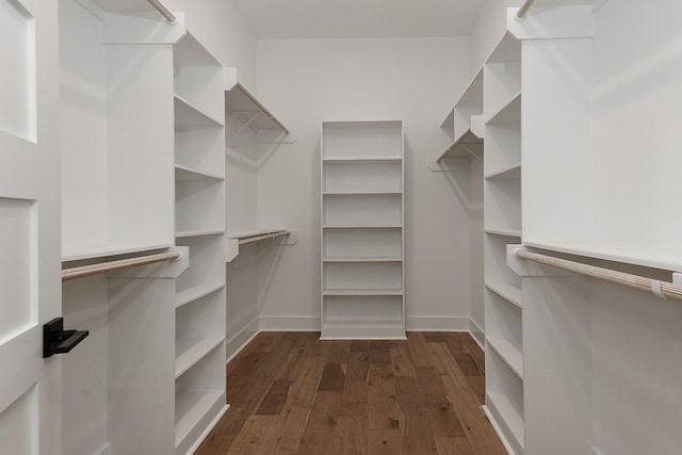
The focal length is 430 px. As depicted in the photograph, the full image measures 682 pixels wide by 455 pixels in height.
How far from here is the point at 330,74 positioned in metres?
4.09

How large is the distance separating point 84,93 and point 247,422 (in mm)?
1717

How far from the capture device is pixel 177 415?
2.08 metres

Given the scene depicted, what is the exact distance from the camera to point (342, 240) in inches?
160

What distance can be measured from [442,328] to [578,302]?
7.71ft

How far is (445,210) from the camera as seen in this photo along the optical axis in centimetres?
405

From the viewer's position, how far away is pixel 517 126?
7.84 ft

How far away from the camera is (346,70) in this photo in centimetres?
408

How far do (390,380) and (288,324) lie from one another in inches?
61.4

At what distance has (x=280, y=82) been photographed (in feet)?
13.5

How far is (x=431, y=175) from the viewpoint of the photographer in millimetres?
4043

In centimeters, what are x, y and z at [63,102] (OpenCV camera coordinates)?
(-101, -45, 158)

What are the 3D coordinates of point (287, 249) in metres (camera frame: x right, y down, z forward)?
(-0.51, 0.21, 4.13)

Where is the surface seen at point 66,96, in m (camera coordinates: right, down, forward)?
(-1.00, -0.48, 1.59)

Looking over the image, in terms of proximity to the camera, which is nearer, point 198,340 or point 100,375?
point 100,375

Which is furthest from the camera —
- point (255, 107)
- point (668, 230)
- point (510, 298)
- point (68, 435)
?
point (255, 107)

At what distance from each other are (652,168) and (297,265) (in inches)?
123

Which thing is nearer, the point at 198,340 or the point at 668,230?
the point at 668,230

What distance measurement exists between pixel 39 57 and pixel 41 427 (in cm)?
69

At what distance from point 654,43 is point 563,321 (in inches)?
42.0

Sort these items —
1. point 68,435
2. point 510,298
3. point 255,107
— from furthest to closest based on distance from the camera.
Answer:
1. point 255,107
2. point 510,298
3. point 68,435

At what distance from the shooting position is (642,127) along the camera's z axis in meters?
1.47
